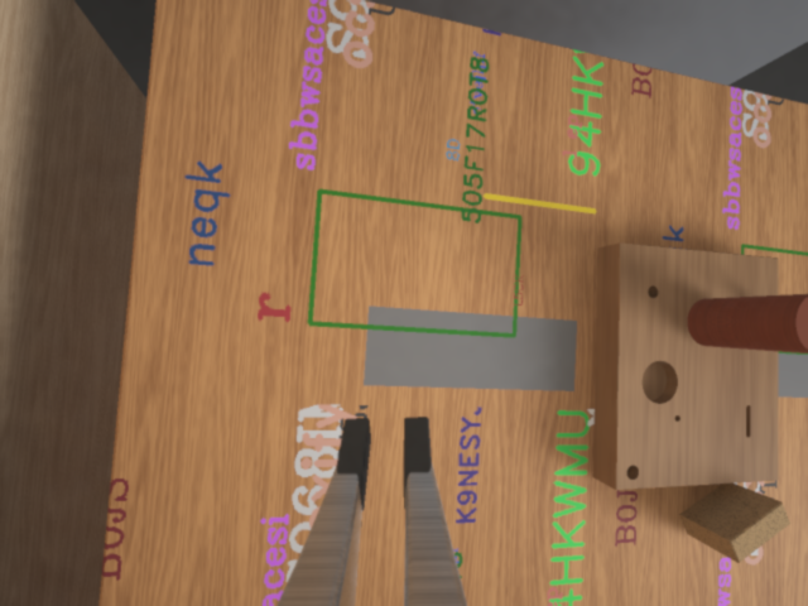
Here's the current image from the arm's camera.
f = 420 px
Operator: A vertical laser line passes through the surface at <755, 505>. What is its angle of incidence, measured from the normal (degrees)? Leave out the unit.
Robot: 90
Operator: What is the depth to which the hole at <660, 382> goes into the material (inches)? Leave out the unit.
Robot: 0.4
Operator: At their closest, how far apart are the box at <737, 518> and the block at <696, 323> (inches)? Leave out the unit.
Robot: 0.3
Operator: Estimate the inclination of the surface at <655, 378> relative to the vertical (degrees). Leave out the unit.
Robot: 90
